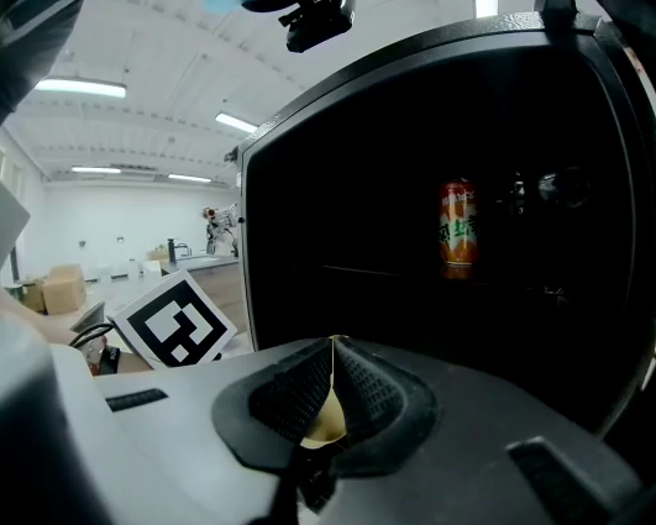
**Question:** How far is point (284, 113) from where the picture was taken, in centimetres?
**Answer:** 14.9

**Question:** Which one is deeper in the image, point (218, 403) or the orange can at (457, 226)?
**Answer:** orange can at (457, 226)

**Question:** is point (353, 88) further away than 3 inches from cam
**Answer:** yes

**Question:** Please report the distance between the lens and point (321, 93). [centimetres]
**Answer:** 12.1

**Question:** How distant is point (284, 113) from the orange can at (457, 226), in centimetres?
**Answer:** 24.0

